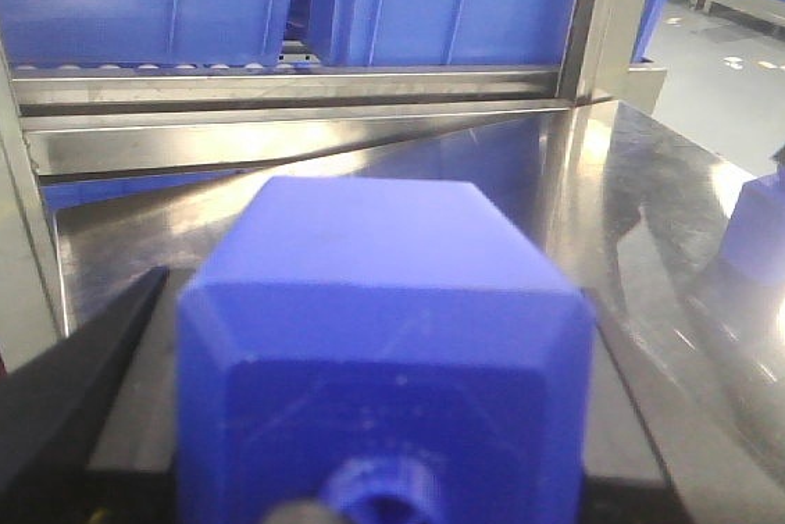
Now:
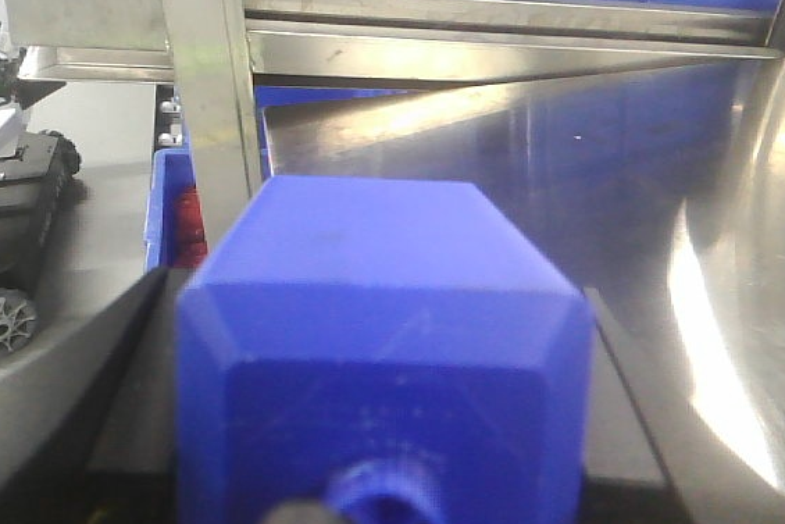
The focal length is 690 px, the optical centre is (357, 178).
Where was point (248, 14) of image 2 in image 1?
[24, 110]
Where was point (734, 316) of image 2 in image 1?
hidden
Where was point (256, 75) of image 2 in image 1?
[41, 177]
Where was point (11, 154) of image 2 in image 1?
out of view
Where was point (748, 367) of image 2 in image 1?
hidden
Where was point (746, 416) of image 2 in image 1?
hidden
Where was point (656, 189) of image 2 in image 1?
hidden
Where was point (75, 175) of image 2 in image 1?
out of view
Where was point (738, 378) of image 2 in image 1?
hidden
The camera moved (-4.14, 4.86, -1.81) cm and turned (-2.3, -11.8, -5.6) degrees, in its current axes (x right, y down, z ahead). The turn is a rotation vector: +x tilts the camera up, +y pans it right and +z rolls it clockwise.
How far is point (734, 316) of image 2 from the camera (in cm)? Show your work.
Same point in image 1: hidden, so can't triangulate
Estimated depth ≈ 40.6 cm
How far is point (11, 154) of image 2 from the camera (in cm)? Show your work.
Same point in image 1: out of view, so can't triangulate
Estimated depth ≈ 166.4 cm
